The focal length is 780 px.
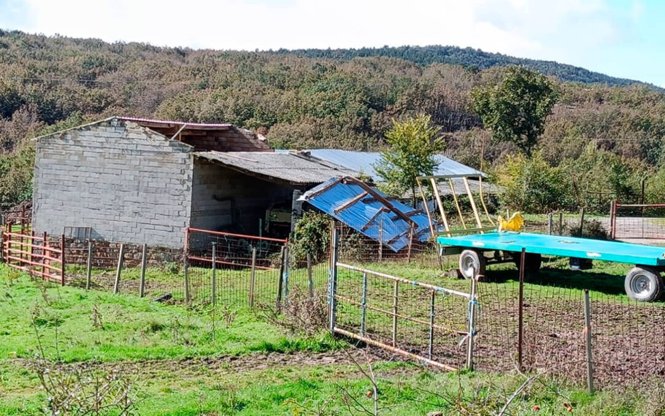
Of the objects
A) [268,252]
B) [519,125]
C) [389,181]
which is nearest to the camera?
[268,252]

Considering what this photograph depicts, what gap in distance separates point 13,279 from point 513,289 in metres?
12.1

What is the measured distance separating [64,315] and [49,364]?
507 cm

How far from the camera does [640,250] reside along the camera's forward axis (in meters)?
15.5

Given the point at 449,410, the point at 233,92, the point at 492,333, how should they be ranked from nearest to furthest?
the point at 449,410 < the point at 492,333 < the point at 233,92

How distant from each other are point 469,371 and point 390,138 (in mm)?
17981

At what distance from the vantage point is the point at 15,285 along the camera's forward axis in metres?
18.5

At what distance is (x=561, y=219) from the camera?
2256cm

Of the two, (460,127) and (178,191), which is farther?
(460,127)

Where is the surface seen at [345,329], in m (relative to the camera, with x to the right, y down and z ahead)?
(0.20, 1.91, 12.32)

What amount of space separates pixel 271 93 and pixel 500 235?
5524 cm

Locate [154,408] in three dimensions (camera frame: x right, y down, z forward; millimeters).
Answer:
(-1942, 2181, 8531)

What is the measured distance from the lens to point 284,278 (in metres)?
14.6

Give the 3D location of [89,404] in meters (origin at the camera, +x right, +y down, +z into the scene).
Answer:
(-2.08, 1.68, 6.70)

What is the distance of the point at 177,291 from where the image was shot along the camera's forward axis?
17062mm

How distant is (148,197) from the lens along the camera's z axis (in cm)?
2306

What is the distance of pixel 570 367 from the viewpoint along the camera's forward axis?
9.22 m

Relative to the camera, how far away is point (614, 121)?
224 ft

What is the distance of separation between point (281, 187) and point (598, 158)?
22147 mm

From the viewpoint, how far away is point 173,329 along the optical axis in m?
12.8

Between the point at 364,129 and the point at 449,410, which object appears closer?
the point at 449,410

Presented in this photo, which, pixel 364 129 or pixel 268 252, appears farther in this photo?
pixel 364 129

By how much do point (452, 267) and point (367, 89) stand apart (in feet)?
178
